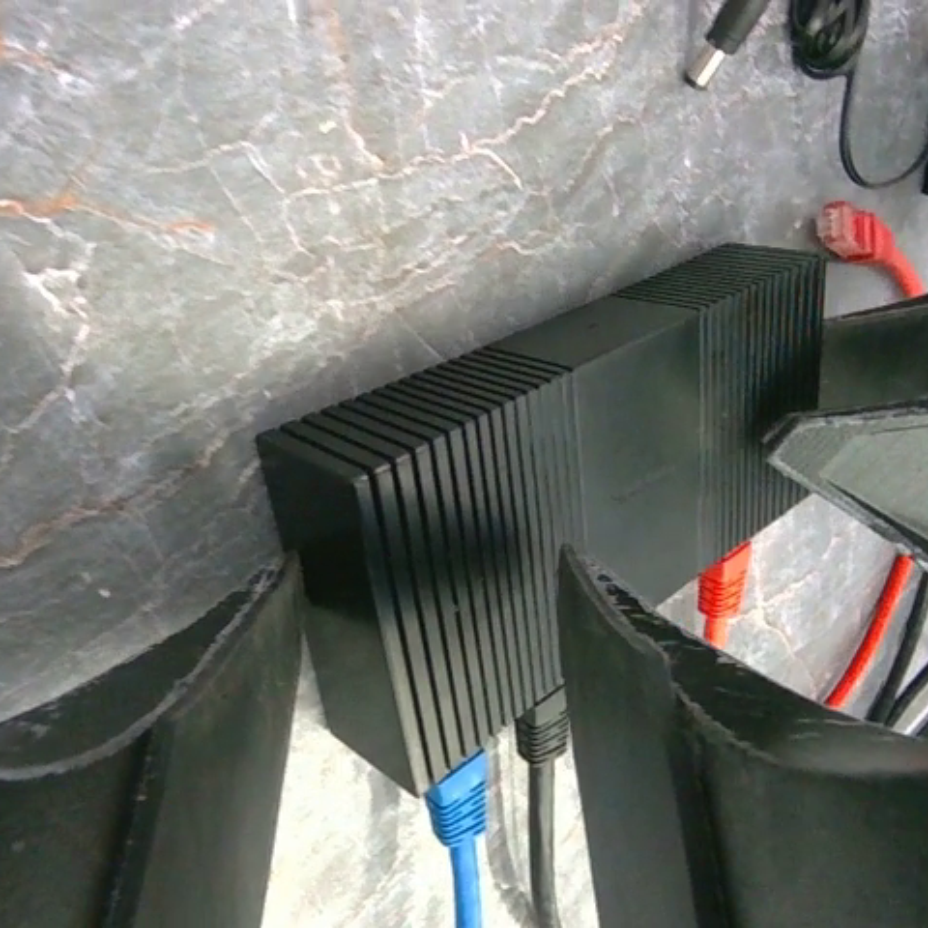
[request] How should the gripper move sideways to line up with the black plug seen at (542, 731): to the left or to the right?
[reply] Right.
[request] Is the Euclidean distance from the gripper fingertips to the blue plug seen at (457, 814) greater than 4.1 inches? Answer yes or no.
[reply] No.
